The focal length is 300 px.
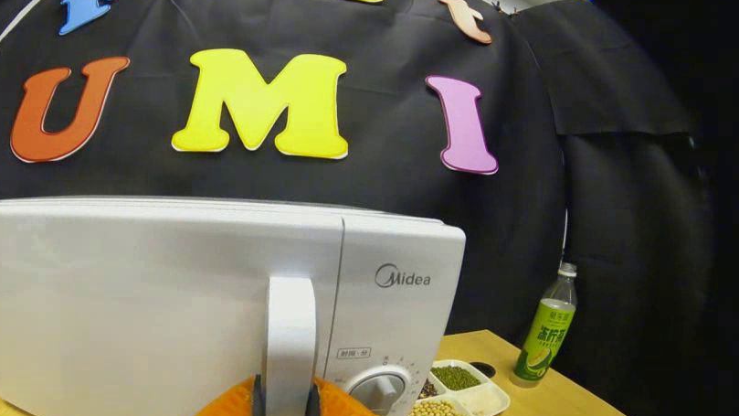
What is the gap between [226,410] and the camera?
7.7cm

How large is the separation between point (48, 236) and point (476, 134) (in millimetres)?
763

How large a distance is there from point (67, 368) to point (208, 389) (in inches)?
4.26

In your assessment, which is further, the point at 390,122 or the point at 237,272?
the point at 390,122

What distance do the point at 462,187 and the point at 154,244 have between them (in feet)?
2.089

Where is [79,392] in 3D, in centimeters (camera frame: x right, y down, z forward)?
(-18.8, 13.8, 8.0)

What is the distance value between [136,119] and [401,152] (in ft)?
1.785

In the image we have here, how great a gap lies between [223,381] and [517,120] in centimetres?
92.9

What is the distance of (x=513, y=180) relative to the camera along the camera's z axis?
730 mm

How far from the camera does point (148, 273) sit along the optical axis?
4.21 inches

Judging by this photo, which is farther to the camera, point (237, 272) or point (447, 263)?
point (447, 263)

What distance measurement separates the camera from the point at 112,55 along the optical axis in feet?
1.252

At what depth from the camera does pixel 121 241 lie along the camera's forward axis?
102 millimetres

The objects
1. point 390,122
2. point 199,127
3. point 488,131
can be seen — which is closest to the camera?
point 199,127

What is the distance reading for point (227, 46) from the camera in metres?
0.501

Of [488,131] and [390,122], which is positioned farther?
[488,131]

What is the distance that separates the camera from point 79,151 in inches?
13.95

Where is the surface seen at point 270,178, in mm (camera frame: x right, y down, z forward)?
(-177, -64, 512)

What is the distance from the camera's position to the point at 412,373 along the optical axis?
161 mm

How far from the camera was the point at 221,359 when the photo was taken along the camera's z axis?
0.117 meters

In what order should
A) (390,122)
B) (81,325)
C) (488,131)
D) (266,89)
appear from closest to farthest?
(81,325)
(266,89)
(390,122)
(488,131)

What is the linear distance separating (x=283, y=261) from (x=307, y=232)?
0.062 feet

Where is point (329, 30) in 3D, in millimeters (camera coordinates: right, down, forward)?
(-57, -498, 592)
